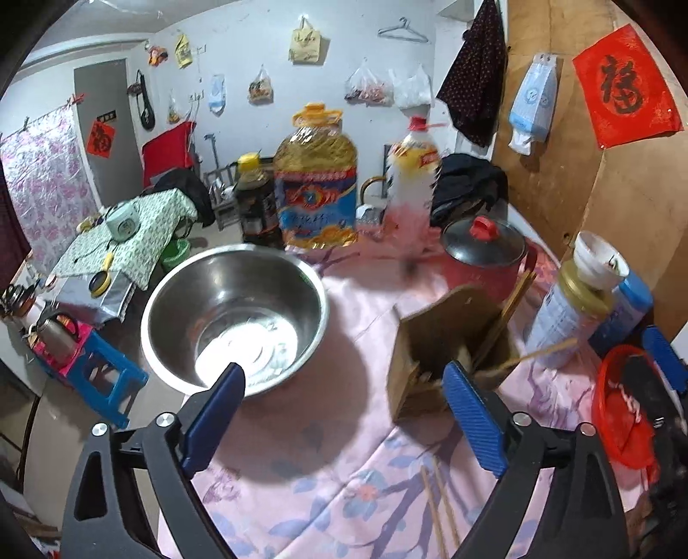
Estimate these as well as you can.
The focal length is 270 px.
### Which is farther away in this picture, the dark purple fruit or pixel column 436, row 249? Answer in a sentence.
I don't see a dark purple fruit.

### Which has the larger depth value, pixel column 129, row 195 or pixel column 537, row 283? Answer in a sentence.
Of pixel column 129, row 195 and pixel column 537, row 283, the camera is farther from pixel column 129, row 195.

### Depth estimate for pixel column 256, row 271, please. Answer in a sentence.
From the look of it, pixel column 256, row 271 is 17.4 in from the camera.

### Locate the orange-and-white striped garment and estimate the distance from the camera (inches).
There isn't an orange-and-white striped garment in this view.

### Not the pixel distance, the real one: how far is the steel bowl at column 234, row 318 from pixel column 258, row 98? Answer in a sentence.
A string stretched from the steel bowl at column 234, row 318 to pixel column 258, row 98 would measure 90.7 in.

